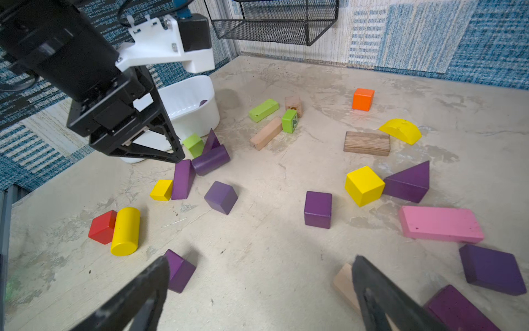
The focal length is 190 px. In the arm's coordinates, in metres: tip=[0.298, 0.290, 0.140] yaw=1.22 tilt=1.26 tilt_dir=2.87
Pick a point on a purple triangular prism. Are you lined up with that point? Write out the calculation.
Purple triangular prism: at (408, 183)
Going straight down, the gripper lands at: (289, 315)
Gap right in the picture ~ 0.147 m
Gap up in the picture ~ 0.104 m
Picture right, in the arm's axes = (cos(yaw), sin(yaw)) = (cos(1.22), sin(1.22)) = (0.344, 0.939)
Picture up, in the arm's axes = (-sin(yaw), cos(yaw)) = (-0.939, 0.344)
Move = gap right * picture right + gap up * picture up = 0.147 * (0.344, 0.939) + 0.104 * (-0.939, 0.344) = (-0.047, 0.174) m
New position = tip + move = (0.298, 0.290) + (-0.047, 0.174) = (0.251, 0.464) m
Length of the move = sqrt((-0.047)**2 + 0.174**2) = 0.180 m
Lined up (within 0.02 m)? 0.180 >= 0.02, so no
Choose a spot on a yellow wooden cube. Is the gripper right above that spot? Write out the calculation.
Yellow wooden cube: at (364, 184)
Going straight down, the gripper lands at: (289, 315)
Gap right in the picture ~ 0.102 m
Gap up in the picture ~ 0.110 m
Picture right, in the arm's axes = (cos(yaw), sin(yaw)) = (cos(1.22), sin(1.22)) = (0.344, 0.939)
Picture up, in the arm's axes = (-sin(yaw), cos(yaw)) = (-0.939, 0.344)
Move = gap right * picture right + gap up * picture up = 0.102 * (0.344, 0.939) + 0.110 * (-0.939, 0.344) = (-0.068, 0.134) m
New position = tip + move = (0.298, 0.290) + (-0.068, 0.134) = (0.230, 0.424) m
Length of the move = sqrt((-0.068)**2 + 0.134**2) = 0.150 m
Lined up (within 0.02 m)? 0.150 >= 0.02, so no
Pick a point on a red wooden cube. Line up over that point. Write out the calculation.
Red wooden cube: at (102, 229)
Going straight down, the gripper lands at: (289, 315)
Gap right in the picture ~ -0.255 m
Gap up in the picture ~ 0.091 m
Picture right, in the arm's axes = (cos(yaw), sin(yaw)) = (cos(1.22), sin(1.22)) = (0.344, 0.939)
Picture up, in the arm's axes = (-sin(yaw), cos(yaw)) = (-0.939, 0.344)
Move = gap right * picture right + gap up * picture up = -0.255 * (0.344, 0.939) + 0.091 * (-0.939, 0.344) = (-0.173, -0.208) m
New position = tip + move = (0.298, 0.290) + (-0.173, -0.208) = (0.125, 0.082) m
Length of the move = sqrt((-0.173)**2 + (-0.208)**2) = 0.271 m
Lined up before moving (within 0.02 m)? 0.271 >= 0.02, so no
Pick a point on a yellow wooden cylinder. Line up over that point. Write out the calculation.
Yellow wooden cylinder: at (124, 247)
Going straight down, the gripper lands at: (289, 315)
Gap right in the picture ~ -0.214 m
Gap up in the picture ~ 0.069 m
Picture right, in the arm's axes = (cos(yaw), sin(yaw)) = (cos(1.22), sin(1.22)) = (0.344, 0.939)
Picture up, in the arm's axes = (-sin(yaw), cos(yaw)) = (-0.939, 0.344)
Move = gap right * picture right + gap up * picture up = -0.214 * (0.344, 0.939) + 0.069 * (-0.939, 0.344) = (-0.138, -0.177) m
New position = tip + move = (0.298, 0.290) + (-0.138, -0.177) = (0.160, 0.113) m
Length of the move = sqrt((-0.138)**2 + (-0.177)**2) = 0.224 m
Lined up before moving (within 0.02 m)? 0.224 >= 0.02, so no
